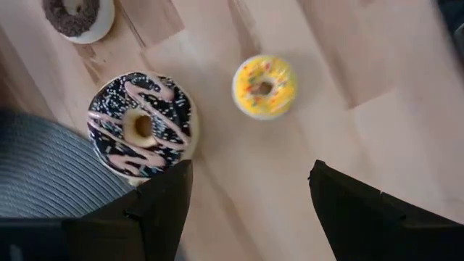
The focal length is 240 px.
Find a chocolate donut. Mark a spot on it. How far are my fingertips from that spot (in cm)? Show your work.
Where the fingertips would meet: at (255, 174), depth ≈ 11.0 cm
Chocolate donut: at (139, 95), depth ≈ 16.2 cm
Forward = object depth - fingertip depth = 16.2 - 11.0 = 5.2 cm
Right of the fingertips ≈ -7.5 cm
Down from the fingertips ≈ -4.5 cm
Distance = sqrt(forward^2 + right^2 + down^2) = sqrt(5.2^2 + (-7.5)^2 + (-4.5)^2) = 10.2 cm
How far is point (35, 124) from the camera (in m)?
0.193
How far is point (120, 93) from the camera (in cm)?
16.2
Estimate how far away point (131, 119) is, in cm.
17.0
